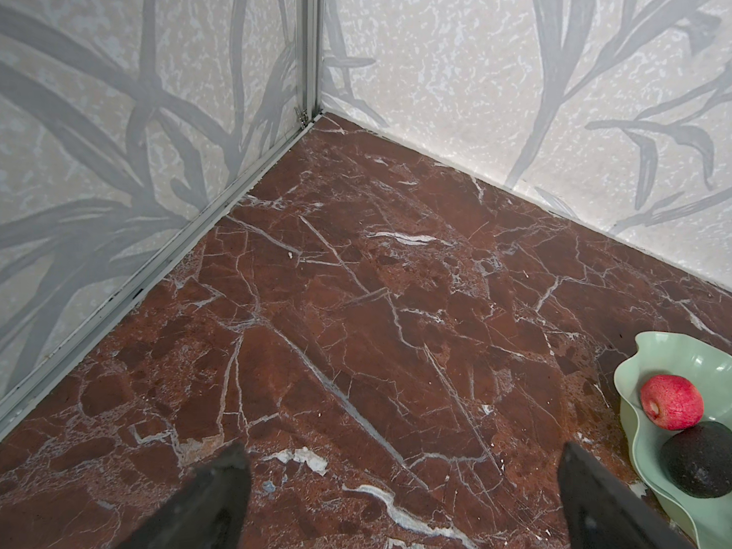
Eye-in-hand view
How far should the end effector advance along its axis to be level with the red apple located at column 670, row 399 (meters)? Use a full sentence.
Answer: Along the tool axis, the red apple located at column 670, row 399 sits beyond the tool tip by 0.202 meters.
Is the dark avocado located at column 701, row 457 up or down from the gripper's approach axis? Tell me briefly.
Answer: Shift down.
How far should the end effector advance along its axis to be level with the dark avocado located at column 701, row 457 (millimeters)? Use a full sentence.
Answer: In the pointing direction, the distance still to close between the jaws and the dark avocado located at column 701, row 457 is 154 millimeters.
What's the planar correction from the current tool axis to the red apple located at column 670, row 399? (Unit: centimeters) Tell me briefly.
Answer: It's 29.2 centimeters right and 19.0 centimeters down.
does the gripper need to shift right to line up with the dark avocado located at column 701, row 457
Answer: yes
